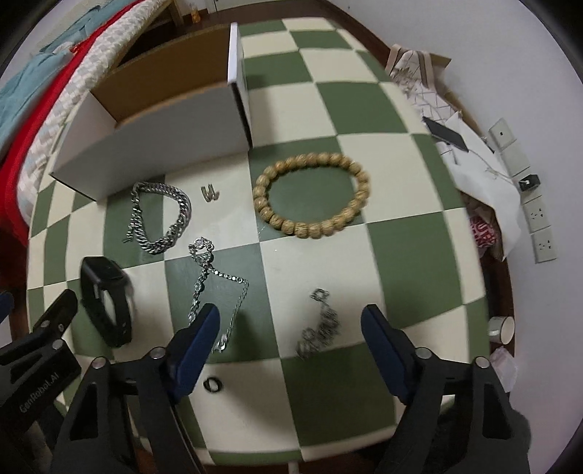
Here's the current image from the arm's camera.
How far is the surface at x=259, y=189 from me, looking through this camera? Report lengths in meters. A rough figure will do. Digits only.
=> 0.15
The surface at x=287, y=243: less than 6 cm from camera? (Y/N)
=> N
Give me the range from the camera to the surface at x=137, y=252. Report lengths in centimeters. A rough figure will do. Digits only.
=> 15
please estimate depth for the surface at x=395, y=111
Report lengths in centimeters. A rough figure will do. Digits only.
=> 18
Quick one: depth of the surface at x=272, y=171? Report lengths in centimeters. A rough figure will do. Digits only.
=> 16
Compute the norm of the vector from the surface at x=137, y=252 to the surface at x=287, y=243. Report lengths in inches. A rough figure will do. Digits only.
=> 5
